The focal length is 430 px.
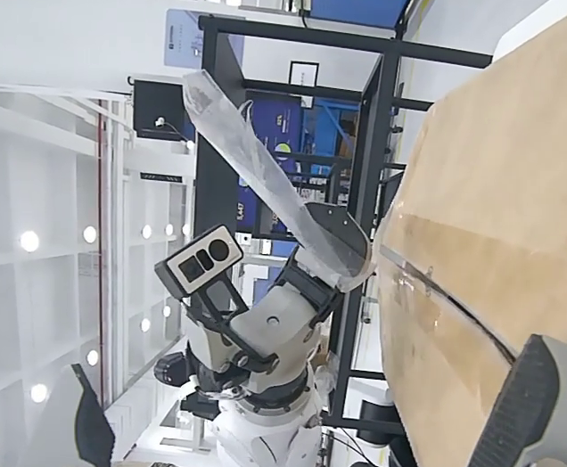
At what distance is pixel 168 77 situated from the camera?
3915 mm

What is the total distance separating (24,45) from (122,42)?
2.835 feet

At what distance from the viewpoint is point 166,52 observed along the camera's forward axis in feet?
12.825

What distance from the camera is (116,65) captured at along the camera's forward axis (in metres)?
3.955

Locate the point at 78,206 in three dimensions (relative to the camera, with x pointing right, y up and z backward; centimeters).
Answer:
(-258.8, 28.9, -570.8)

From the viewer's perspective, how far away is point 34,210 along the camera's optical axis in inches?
199.23

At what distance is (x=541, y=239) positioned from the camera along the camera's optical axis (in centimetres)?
13.7

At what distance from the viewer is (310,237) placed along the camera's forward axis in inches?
11.10

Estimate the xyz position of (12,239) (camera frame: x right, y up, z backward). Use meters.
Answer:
(-2.879, -0.093, -4.753)

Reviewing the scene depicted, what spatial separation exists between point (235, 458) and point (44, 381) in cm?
552.6

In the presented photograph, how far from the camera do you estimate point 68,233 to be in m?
5.553

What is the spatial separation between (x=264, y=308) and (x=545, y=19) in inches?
19.31

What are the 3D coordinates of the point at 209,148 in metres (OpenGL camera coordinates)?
(-0.151, 0.160, -0.918)

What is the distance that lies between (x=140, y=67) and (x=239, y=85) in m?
3.216

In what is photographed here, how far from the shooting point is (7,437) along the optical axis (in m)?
4.354

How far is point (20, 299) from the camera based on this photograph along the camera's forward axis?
188.01 inches

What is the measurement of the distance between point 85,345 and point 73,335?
0.791 ft
